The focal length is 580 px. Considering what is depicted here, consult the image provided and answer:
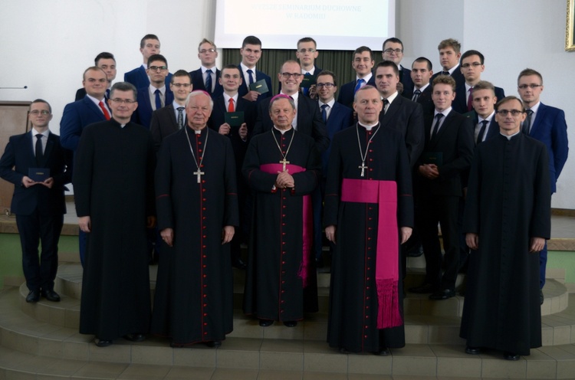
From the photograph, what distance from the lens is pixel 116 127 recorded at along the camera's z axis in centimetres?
409

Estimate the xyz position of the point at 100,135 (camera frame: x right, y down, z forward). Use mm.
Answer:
(-1295, -375, 4051)

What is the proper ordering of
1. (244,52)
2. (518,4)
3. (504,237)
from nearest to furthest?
(504,237) → (244,52) → (518,4)

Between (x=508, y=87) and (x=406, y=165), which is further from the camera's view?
(x=508, y=87)

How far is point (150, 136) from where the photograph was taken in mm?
4207

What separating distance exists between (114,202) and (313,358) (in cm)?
175

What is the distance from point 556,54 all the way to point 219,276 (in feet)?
22.8

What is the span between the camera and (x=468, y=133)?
458 centimetres

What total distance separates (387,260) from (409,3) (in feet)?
23.4

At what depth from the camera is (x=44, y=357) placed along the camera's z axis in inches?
165

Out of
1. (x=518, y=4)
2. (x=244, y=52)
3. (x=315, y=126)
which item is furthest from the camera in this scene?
(x=518, y=4)

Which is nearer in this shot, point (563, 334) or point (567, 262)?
point (563, 334)

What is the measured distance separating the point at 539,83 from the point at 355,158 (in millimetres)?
1742

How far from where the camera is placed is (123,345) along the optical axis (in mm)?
4098

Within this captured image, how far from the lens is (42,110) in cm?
483

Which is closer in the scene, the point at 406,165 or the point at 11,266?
the point at 406,165

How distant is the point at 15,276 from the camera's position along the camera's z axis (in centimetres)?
633

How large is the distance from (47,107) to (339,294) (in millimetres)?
2871

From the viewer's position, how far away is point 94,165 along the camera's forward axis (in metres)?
4.05

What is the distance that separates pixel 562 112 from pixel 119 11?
7307mm

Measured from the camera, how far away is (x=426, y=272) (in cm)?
482

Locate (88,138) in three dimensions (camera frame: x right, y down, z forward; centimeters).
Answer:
(-137, -36, 404)

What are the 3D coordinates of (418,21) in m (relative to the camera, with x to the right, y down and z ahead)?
(2.22, -2.86, 9.88)
